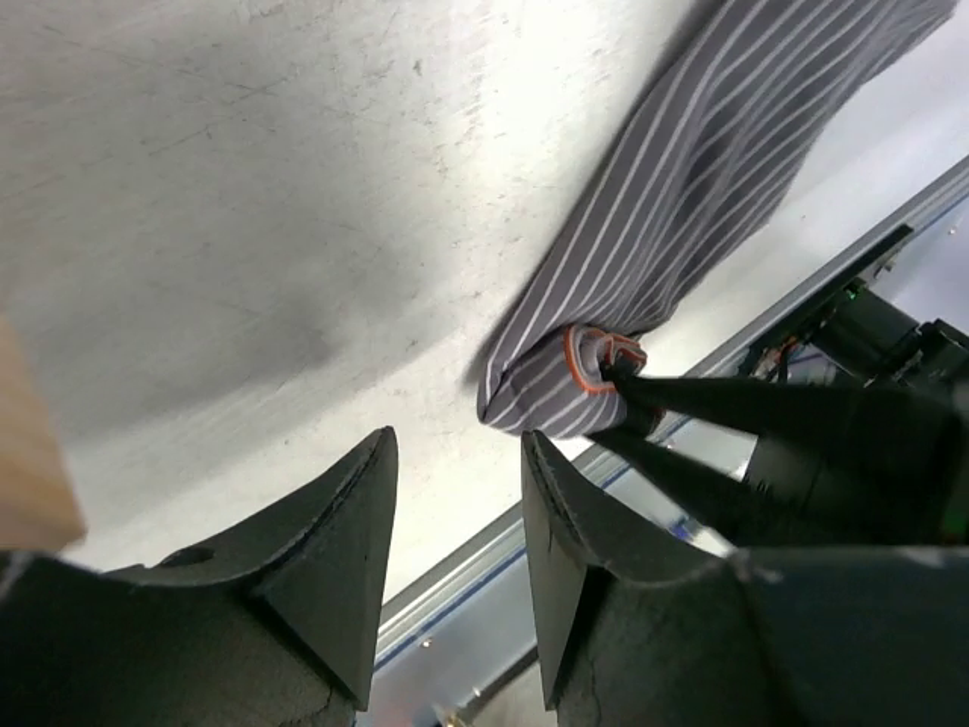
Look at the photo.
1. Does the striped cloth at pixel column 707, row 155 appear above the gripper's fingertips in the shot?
Yes
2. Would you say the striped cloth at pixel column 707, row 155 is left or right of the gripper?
Right
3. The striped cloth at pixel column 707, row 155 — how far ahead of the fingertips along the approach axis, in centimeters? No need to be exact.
Around 9 centimeters
